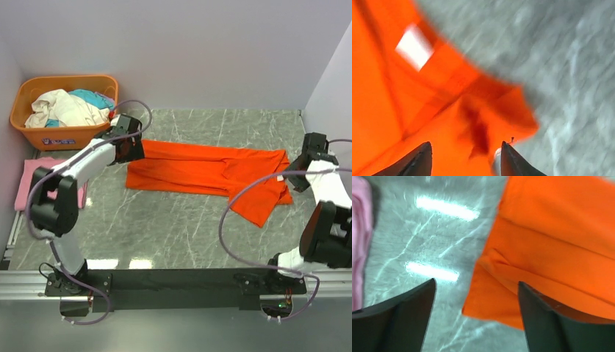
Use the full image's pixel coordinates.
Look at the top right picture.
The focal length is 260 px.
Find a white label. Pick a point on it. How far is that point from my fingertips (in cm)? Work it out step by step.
Where the fingertips would meet: pixel (465, 150), depth ≈ 14.9 cm
White label: pixel (414, 46), depth ≈ 20.7 cm
Forward = object depth − fingertip depth = 20.7 − 14.9 = 5.8 cm
Right of the fingertips ≈ -4.2 cm
Down from the fingertips ≈ -7.5 cm
Distance = √(forward² + right² + down²) = √(5.8² + (-4.2)² + (-7.5)²) = 10.4 cm
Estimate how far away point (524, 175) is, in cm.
9.6
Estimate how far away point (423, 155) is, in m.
0.13
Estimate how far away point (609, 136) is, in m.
0.22
